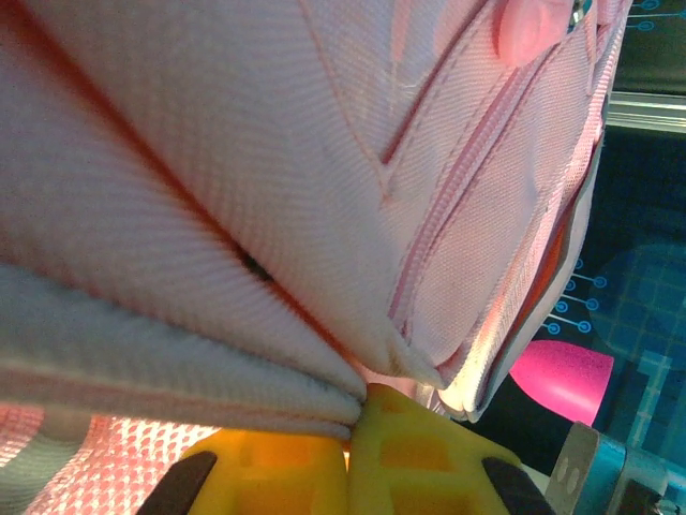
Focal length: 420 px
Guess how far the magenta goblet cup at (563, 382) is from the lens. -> 45.6 centimeters, roughly.
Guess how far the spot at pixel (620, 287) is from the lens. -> 63.2 centimeters, roughly.
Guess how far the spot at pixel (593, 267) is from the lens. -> 65.4 centimeters, roughly.
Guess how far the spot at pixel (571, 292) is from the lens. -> 66.3 centimeters, roughly.
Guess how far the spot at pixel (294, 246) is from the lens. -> 6.6 centimeters, roughly.
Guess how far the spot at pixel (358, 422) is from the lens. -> 7.3 centimeters, roughly.
